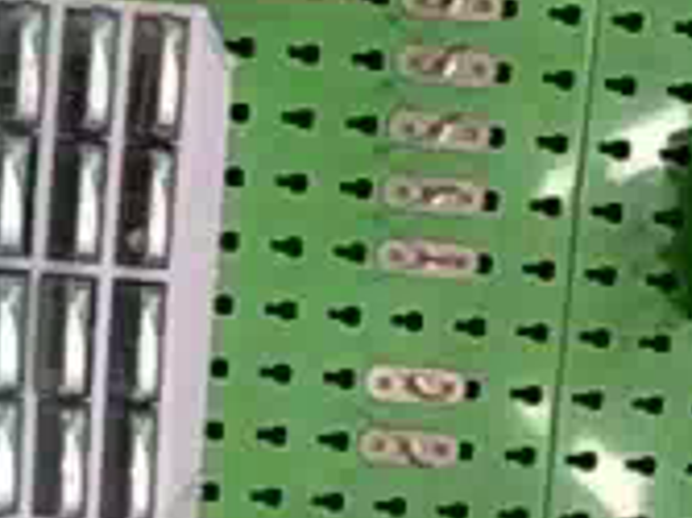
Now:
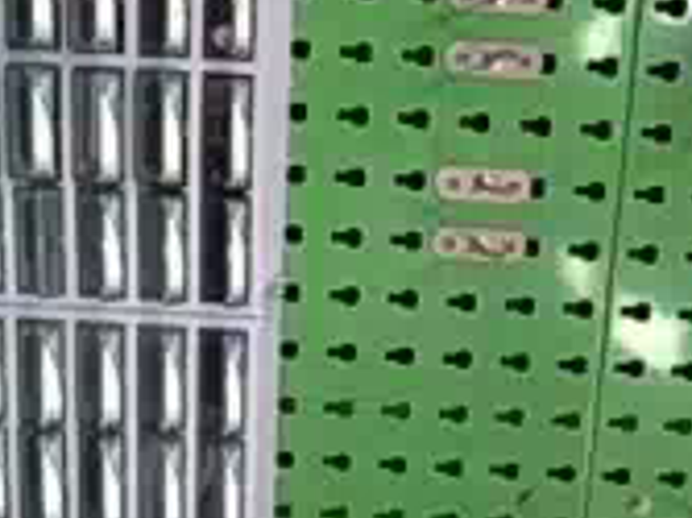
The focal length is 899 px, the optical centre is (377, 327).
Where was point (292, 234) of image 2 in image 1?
[212, 430]
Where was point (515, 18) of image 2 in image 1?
[450, 217]
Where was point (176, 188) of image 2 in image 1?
[78, 399]
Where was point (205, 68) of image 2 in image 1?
[115, 274]
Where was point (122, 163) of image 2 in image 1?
[21, 370]
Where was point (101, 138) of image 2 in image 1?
[0, 343]
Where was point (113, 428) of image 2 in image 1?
out of view
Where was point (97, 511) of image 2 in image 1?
out of view
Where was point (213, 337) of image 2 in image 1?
out of view
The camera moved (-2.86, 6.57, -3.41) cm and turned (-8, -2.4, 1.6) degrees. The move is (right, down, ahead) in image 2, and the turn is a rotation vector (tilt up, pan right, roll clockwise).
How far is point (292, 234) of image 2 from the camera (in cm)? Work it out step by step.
In image 1: (212, 430)
Lens distortion: small
With the camera's turn undone = (212, 430) rotated by (8, 2.4, -1.6) degrees = (253, 308)
Disparity in y = 308 - 234 = 74 px
Pixels from centre = 308 - 327 = -19 px
Depth = (focal length * move down - pixels from centre * move ahead) / disparity = (899 * 6.57 - (-19) * (-3.41)) / 74 = (5906.43 - 64.79) / 74 = 5841.64 / 74 = 78.9 cm
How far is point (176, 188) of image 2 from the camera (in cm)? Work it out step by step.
In image 1: (78, 399)
Lens distortion: small
With the camera's turn undone = (78, 399) rotated by (8, 2.4, -1.6) degrees = (120, 281)
Disparity in y = 281 - 188 = 93 px
Pixels from centre = 281 - 327 = -46 px
Depth = (focal length * move down - pixels from centre * move ahead) / disparity = (899 * 6.57 - (-46) * (-3.41)) / 93 = (5906.43 - 156.86) / 93 = 5749.57 / 93 = 61.8 cm
